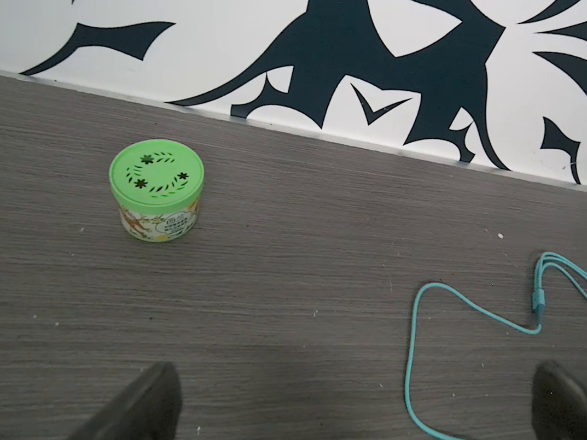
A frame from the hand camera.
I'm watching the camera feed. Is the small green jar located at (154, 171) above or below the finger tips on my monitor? above
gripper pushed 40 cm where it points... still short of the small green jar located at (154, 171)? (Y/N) N
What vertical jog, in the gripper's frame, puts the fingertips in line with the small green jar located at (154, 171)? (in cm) down: 4.2 cm
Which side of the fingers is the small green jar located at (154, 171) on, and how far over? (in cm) left: 15.6 cm
